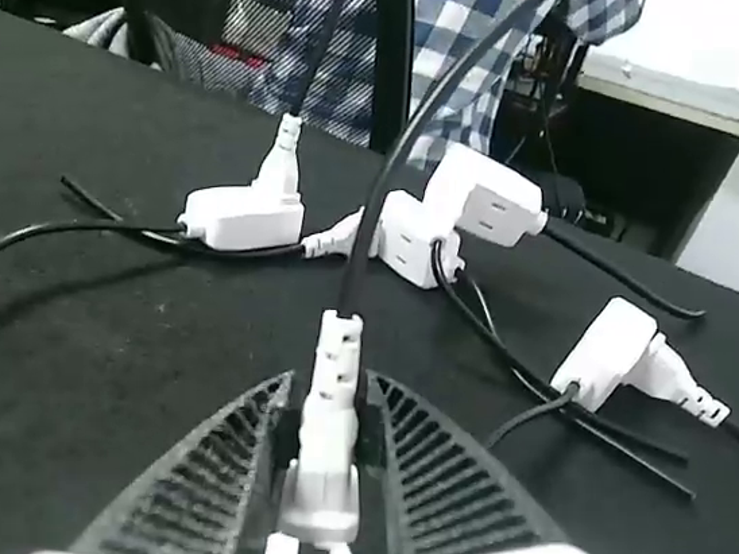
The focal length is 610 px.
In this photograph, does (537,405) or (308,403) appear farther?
(537,405)

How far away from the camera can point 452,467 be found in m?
0.10

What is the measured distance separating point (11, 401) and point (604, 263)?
259 millimetres

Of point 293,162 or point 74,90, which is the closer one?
point 293,162

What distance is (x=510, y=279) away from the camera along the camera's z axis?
0.992ft

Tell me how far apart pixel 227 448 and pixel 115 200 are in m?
0.21

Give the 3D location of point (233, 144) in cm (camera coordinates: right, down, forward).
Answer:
(-8.2, -8.0, 36.9)

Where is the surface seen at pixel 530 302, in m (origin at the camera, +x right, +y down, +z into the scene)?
(0.075, 0.012, 0.287)

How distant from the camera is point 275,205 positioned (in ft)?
0.89

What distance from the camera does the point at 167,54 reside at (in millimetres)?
612

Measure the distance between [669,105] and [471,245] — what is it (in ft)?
3.24

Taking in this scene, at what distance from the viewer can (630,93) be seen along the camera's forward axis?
1148 millimetres

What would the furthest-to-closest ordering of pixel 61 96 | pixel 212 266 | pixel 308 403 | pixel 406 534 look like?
pixel 61 96
pixel 212 266
pixel 308 403
pixel 406 534

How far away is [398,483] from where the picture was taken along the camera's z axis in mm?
94

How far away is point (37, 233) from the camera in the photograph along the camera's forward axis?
0.744 ft

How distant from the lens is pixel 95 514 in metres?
0.15

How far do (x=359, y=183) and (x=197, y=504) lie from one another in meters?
0.29

